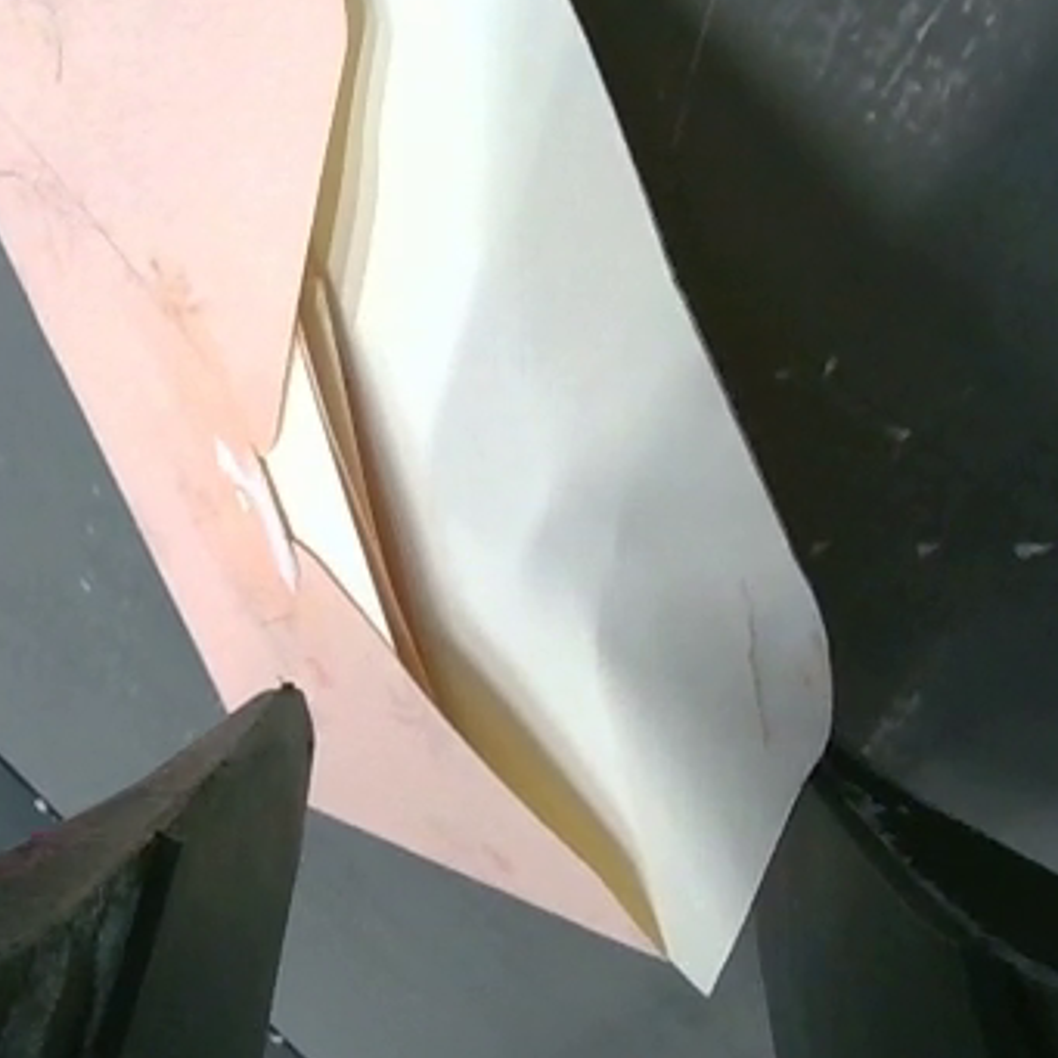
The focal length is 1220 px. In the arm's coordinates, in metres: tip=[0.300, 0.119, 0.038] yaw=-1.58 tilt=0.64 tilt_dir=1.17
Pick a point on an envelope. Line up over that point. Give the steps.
Envelope: at (286, 134)
Where the gripper would land: (606, 629)
Offset right in the image ≈ -0.053 m
Offset up in the image ≈ 0.055 m
Image right, in the arm's axes = (cos(yaw), sin(yaw)) = (cos(-1.58), sin(-1.58)) = (-0.009, -1.000)
Image up, in the arm's axes = (-sin(yaw), cos(yaw)) = (1.000, -0.009)
Move = offset right * image right + offset up * image up = -0.053 * (-0.009, -1.000) + 0.055 * (1.000, -0.009) = (0.055, 0.053) m
New position = tip + move = (0.300, 0.119) + (0.055, 0.053) = (0.355, 0.172) m
Distance to move = sqrt(0.055^2 + 0.053^2) = 0.076 m
Lined up before moving (within 0.02 m)? 0.076 >= 0.02, so no
